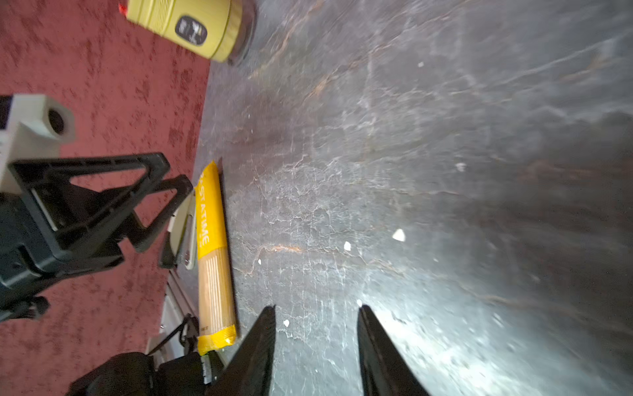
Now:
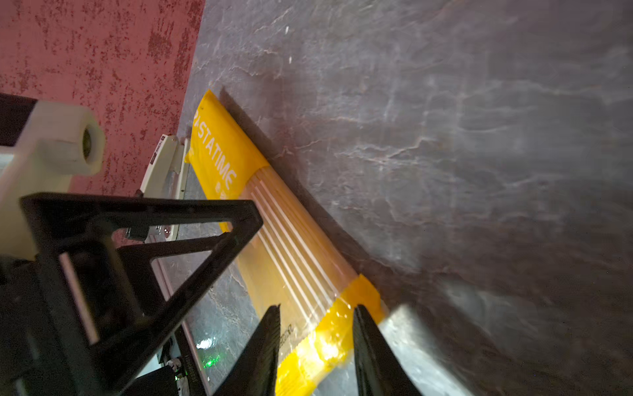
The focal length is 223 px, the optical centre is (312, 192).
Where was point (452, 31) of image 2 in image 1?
[307, 110]
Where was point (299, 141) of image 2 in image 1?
[259, 172]
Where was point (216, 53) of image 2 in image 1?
[213, 134]
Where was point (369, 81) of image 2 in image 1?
[284, 135]
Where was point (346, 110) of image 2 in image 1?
[277, 150]
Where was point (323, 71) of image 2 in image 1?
[266, 134]
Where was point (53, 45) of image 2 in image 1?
[111, 148]
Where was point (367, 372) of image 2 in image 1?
on the gripper
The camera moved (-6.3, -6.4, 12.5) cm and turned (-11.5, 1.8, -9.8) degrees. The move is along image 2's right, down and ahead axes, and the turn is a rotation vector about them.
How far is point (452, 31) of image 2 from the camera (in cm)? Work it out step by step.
In image 1: (307, 110)
Lens distortion: small, but non-square pixels can throw off triangulation
Depth by eye ≈ 10.8 cm
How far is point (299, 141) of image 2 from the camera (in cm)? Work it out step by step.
In image 1: (259, 172)
Lens distortion: small
With the camera's turn undone = (259, 172) rotated by (11.5, -1.8, 9.8) degrees = (257, 115)
Disparity in x = 257 − 299 = -42 px
Pixels from centre = 257 − 312 = -55 px
Depth = (focal length × move right − pixels from centre × move ahead) ÷ disparity = (223 × (-6.3) − (-55) × 12.5) ÷ (-42) = (-1404.9 − (-687.5)) ÷ (-42) = -717.4 ÷ (-42) = 17.1 cm
